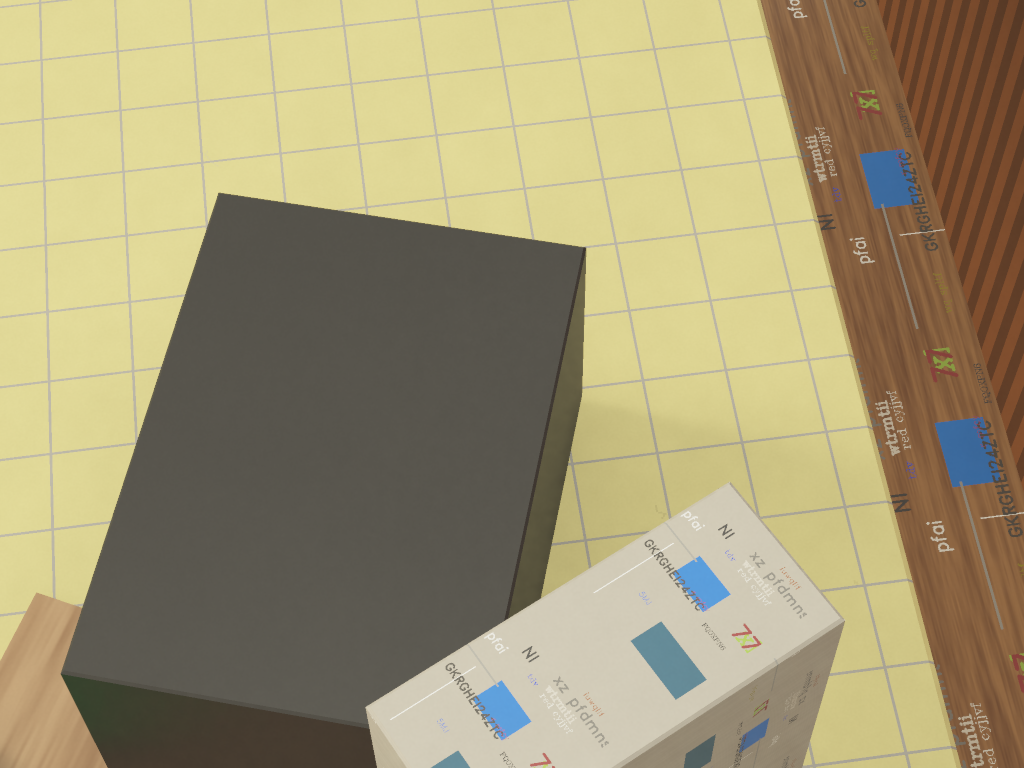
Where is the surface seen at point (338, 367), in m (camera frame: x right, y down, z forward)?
(-0.049, -0.005, 0.588)

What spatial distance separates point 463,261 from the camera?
607mm

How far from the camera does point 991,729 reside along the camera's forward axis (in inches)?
58.53

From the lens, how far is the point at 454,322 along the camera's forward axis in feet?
1.955

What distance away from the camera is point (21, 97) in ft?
2.473

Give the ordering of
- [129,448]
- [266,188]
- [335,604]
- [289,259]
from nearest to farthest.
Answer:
1. [335,604]
2. [289,259]
3. [129,448]
4. [266,188]

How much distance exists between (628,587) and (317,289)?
194mm

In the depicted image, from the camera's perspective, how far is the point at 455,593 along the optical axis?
1.809 ft

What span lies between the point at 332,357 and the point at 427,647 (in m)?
0.094

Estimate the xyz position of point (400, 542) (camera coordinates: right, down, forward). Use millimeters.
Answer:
(-30, 43, 559)

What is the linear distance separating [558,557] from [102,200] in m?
0.212

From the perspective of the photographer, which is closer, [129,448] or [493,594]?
[493,594]

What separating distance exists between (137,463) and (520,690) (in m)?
0.183

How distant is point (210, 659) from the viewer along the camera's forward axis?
54.3cm

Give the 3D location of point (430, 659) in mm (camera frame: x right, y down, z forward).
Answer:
(-21, 72, 542)

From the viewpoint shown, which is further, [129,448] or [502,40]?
[502,40]

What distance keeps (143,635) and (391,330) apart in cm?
11.3

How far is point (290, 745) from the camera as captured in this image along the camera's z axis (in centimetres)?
55.5

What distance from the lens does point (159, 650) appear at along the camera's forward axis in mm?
544

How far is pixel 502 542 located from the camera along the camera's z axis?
559 millimetres

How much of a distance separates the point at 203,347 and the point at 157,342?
4.34 inches

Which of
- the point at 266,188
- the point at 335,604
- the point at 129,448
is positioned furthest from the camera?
the point at 266,188
